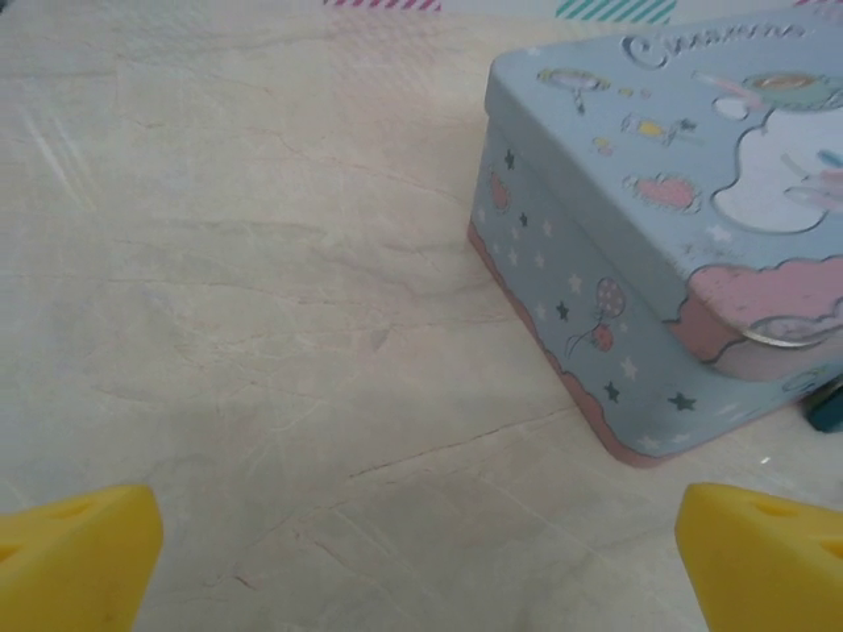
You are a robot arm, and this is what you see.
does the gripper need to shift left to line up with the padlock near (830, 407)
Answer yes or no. no
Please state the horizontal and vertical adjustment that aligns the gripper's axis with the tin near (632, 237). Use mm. It's 53 mm right and 34 mm up.
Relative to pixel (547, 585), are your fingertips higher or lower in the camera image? The fingertips are higher in the camera image.
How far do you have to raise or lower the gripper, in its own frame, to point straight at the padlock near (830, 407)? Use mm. It's 29 mm down in the gripper's frame.
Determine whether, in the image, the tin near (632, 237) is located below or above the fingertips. The tin near (632, 237) appears above the fingertips in the image.
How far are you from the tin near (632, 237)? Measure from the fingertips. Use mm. About 84 mm straight-line.
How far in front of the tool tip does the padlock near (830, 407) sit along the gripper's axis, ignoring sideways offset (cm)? About 7.1 cm along the axis.
